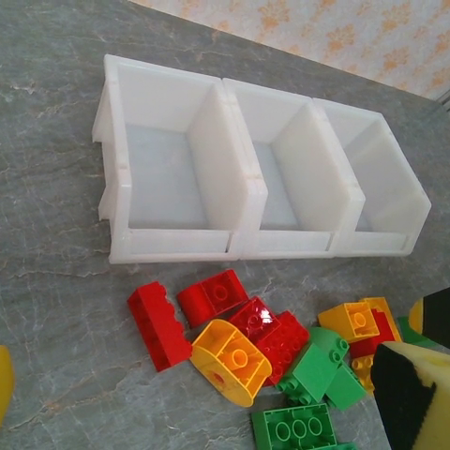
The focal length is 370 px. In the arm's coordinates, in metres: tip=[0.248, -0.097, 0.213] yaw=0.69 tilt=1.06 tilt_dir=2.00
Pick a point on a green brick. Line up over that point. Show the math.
Green brick: at (300, 427)
Going straight down, the gripper lands at: (69, 419)
Offset right in the image ~ 0.177 m
Offset up in the image ~ -0.002 m
Image right, in the arm's axes = (cos(yaw), sin(yaw)) = (cos(0.69), sin(0.69)) = (0.771, 0.637)
Image up, in the arm's axes = (-sin(yaw), cos(yaw)) = (-0.637, 0.771)
Move = offset right * image right + offset up * image up = 0.177 * (0.771, 0.637) + (-0.002) * (-0.637, 0.771) = (0.138, 0.111) m
Goal = tip + move = (0.248, -0.097) + (0.138, 0.111) = (0.386, 0.014) m
Distance to move = sqrt(0.138**2 + 0.111**2) = 0.177 m
Already lined up (within 0.02 m)? 0.177 >= 0.02, so no
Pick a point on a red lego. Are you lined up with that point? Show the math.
Red lego: at (161, 330)
Going straight down, the gripper lands at: (69, 419)
Offset right in the image ~ 0.053 m
Offset up in the image ~ 0.060 m
Image right, in the arm's axes = (cos(yaw), sin(yaw)) = (cos(0.69), sin(0.69)) = (0.771, 0.637)
Image up, in the arm's axes = (-sin(yaw), cos(yaw)) = (-0.637, 0.771)
Move = offset right * image right + offset up * image up = 0.053 * (0.771, 0.637) + 0.060 * (-0.637, 0.771) = (0.003, 0.080) m
Goal = tip + move = (0.248, -0.097) + (0.003, 0.080) = (0.251, -0.017) m
Distance to move = sqrt(0.003**2 + 0.080**2) = 0.080 m
Lined up (within 0.02 m)? 0.080 >= 0.02, so no
